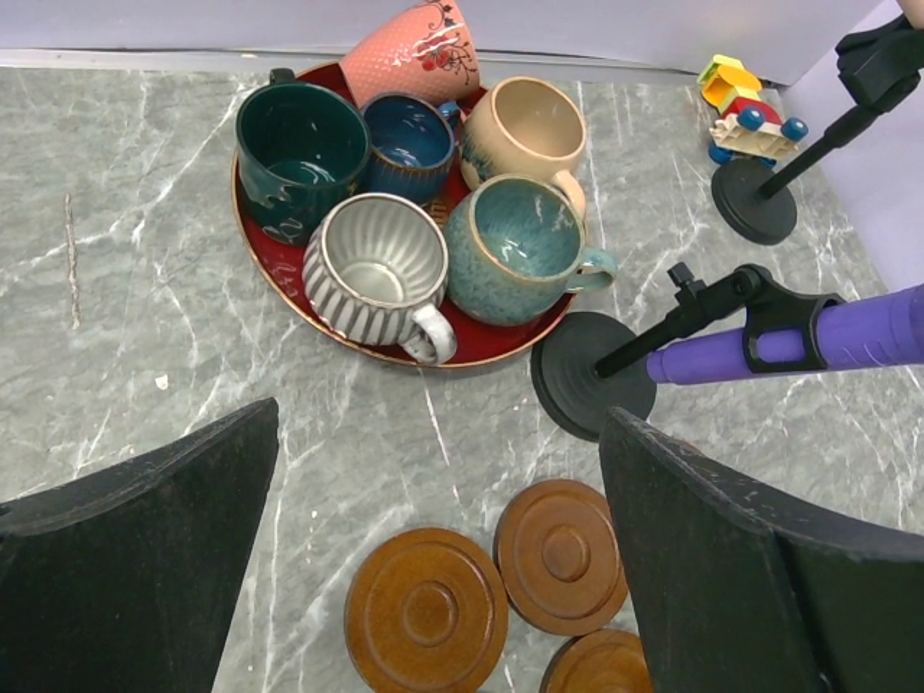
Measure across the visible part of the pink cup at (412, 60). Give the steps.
Physical span ≈ 10.5 cm
Edge pixels: (348, 85), (469, 38)
Span in the image = sqrt((469 - 348)^2 + (85 - 38)^2) = 130 px
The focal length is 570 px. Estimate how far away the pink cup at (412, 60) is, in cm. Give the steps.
Distance from the camera = focal length * physical span / span in the image = 570 * 10.5 / 130 = 46.0 cm
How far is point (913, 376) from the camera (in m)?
0.628
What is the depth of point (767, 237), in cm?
62.0
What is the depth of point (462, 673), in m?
0.362
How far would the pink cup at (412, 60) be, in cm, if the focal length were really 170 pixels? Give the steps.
Distance from the camera = focal length * physical span / span in the image = 170 * 10.5 / 130 = 13.7 cm
